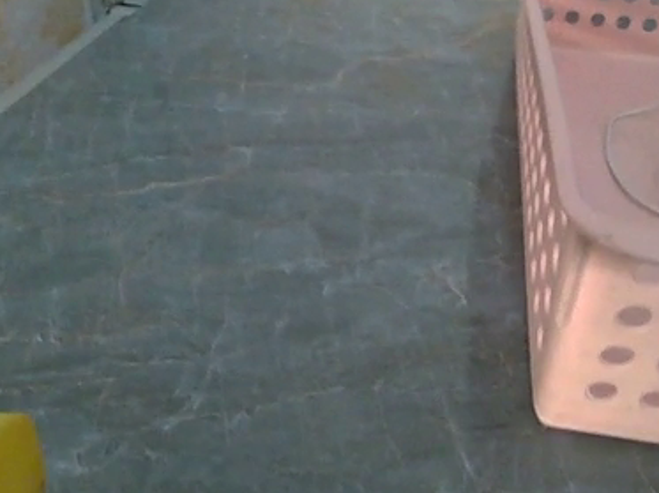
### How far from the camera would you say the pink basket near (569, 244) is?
About 0.162 m

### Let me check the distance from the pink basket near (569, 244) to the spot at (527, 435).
About 0.069 m

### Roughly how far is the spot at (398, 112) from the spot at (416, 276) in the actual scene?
About 0.117 m

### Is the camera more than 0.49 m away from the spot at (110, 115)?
No

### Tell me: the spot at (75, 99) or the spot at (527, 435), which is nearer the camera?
The spot at (527, 435)

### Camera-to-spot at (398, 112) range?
About 0.341 m

